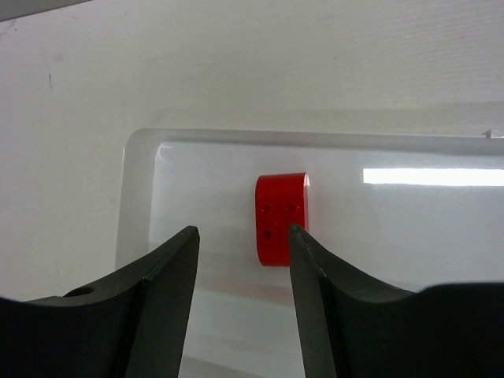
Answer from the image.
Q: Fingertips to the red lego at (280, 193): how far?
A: 0.054 m.
